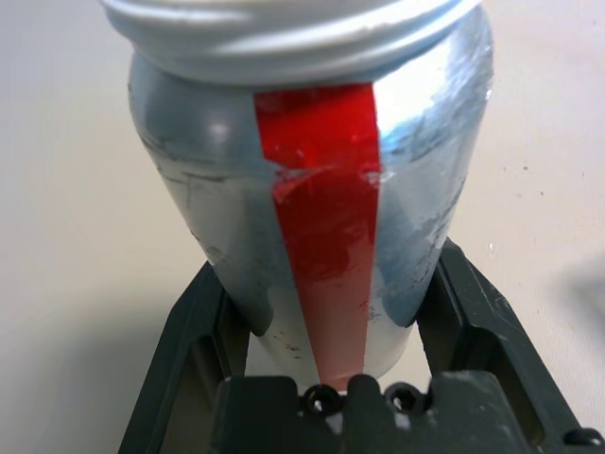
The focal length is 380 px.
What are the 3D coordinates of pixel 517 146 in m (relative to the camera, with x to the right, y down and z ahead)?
(0.129, -0.050, 0.225)

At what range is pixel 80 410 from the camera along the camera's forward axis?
0.14 meters

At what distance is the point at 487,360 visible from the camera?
7.7cm

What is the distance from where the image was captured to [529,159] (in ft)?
0.71

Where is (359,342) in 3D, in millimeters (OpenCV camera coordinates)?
(13, 27, 89)

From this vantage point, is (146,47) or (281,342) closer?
(146,47)

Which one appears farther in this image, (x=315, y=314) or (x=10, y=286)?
(x=10, y=286)

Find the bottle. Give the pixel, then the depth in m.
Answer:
(312, 170), 0.050 m

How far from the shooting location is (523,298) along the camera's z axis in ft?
0.53

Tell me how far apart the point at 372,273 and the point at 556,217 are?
17.0 cm

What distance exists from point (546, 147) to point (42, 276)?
0.29 meters

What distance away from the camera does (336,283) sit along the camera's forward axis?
0.07 metres

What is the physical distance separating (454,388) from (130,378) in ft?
0.43

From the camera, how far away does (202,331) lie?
7.9 centimetres

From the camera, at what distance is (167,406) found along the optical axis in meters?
0.07

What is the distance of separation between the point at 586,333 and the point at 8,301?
25.2 cm

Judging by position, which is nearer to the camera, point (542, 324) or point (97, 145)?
point (542, 324)

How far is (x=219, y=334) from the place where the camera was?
8.1 cm
